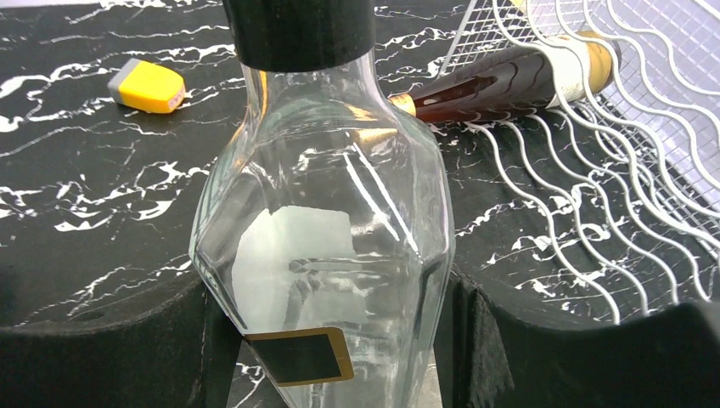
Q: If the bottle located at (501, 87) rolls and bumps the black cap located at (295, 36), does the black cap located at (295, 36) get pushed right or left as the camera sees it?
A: Left.
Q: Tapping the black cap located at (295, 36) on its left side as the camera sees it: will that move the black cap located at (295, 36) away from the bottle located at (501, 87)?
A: No.
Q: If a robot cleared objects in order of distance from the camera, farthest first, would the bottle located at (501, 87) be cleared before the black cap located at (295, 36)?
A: Yes.
